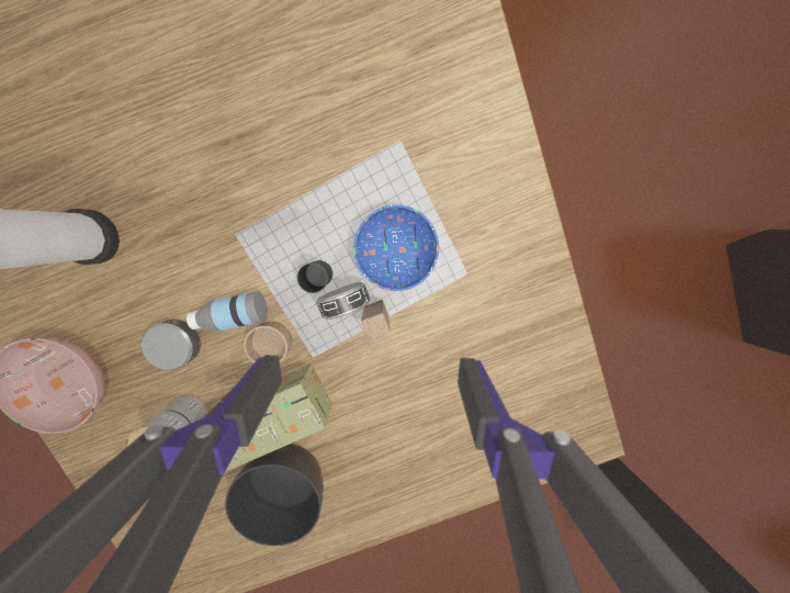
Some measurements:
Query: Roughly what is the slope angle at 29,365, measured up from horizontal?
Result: 33°
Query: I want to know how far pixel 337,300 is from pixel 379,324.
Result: 7.4cm
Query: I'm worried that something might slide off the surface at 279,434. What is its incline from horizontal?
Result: 0°
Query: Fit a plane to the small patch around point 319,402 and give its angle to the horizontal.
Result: 90°
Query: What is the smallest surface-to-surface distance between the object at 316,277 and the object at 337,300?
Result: 1.1cm
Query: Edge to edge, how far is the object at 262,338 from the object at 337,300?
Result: 7.9cm
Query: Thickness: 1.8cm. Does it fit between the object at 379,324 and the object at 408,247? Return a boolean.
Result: True
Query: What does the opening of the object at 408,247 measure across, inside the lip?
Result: 13.0cm
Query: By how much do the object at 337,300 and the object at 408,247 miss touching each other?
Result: 0.9cm
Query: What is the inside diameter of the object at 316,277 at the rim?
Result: 4.5cm
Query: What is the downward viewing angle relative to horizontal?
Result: 79°
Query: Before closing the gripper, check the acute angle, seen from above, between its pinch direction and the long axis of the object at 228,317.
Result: 12°
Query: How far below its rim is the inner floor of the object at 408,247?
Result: 4.3cm
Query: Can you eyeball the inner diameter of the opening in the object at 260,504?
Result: 15.9cm
